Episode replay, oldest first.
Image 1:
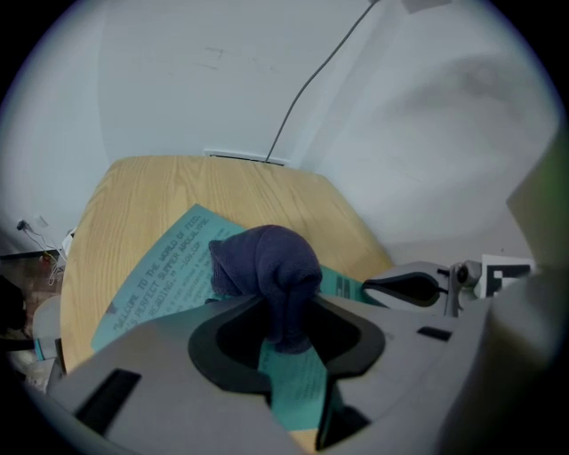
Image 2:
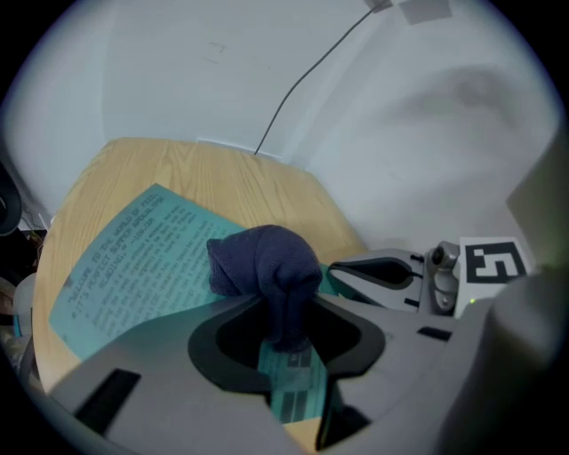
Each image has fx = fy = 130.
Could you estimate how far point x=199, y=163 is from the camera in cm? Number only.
21.9

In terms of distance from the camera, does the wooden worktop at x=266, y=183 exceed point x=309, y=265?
Yes

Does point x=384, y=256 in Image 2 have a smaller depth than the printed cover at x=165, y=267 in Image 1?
No

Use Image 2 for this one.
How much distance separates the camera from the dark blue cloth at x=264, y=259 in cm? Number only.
9.3

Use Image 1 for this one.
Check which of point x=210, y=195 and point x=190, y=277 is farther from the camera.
point x=210, y=195

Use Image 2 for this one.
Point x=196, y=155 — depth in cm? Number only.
22.5

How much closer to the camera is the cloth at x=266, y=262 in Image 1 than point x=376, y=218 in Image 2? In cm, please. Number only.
25.0

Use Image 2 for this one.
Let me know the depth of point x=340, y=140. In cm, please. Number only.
40.8

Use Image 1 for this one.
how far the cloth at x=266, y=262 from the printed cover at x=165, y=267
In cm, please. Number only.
8.5

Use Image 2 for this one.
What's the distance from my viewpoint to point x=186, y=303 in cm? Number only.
7.5

